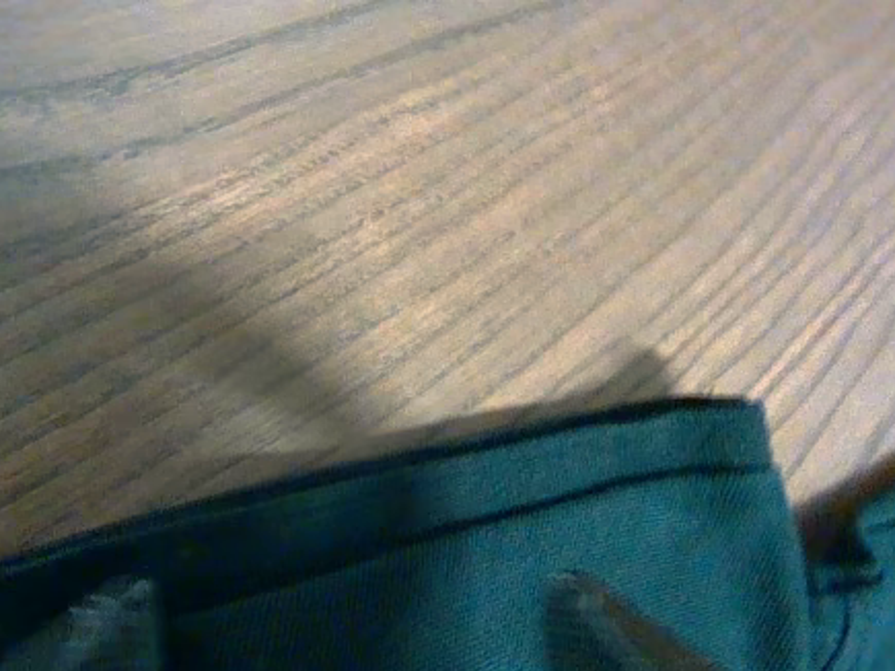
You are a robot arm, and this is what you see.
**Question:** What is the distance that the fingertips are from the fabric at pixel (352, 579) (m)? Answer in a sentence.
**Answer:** The gap between the jaw tips and the fabric at pixel (352, 579) is about 0.017 m.

